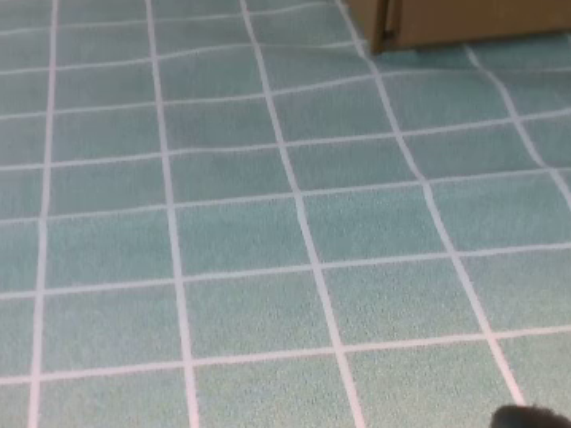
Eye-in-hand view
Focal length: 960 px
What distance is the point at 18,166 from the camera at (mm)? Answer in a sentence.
The distance from the camera to the point at 18,166 is 378 mm.

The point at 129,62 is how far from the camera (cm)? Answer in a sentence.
Seen from the camera, the point at 129,62 lies at a depth of 44.5 cm.

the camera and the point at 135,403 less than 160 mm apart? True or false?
False

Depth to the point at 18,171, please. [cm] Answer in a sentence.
Measured from the camera, the point at 18,171 is 37.6 cm away.

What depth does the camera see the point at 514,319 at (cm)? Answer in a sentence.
In camera coordinates, the point at 514,319 has a depth of 31.5 cm.

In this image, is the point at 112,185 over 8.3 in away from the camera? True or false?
True

